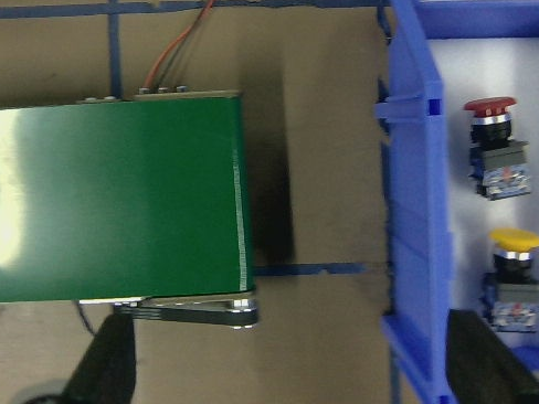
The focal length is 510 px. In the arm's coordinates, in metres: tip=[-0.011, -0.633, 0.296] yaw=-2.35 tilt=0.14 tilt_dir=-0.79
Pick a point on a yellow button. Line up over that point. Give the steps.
Yellow button: pixel (514, 238)
Going straight down, the gripper lands at: (264, 213)
Gap right in the image: about 0.194 m
Gap up in the image: about -0.018 m
Image right, in the arm's axes = (cos(yaw), sin(yaw)) = (cos(-2.35), sin(-2.35)) = (-0.703, -0.711)
Image up, in the arm's axes = (-sin(yaw), cos(yaw)) = (0.711, -0.703)
Move = gap right * image right + gap up * image up = 0.194 * (-0.703, -0.711) + (-0.018) * (0.711, -0.703) = (-0.149, -0.125) m
New position = tip + move = (-0.011, -0.633) + (-0.149, -0.125) = (-0.160, -0.758) m
Distance to move = sqrt((-0.149)^2 + (-0.125)^2) = 0.194 m
Lined up already (within 0.02 m)? 0.194 >= 0.02, so no
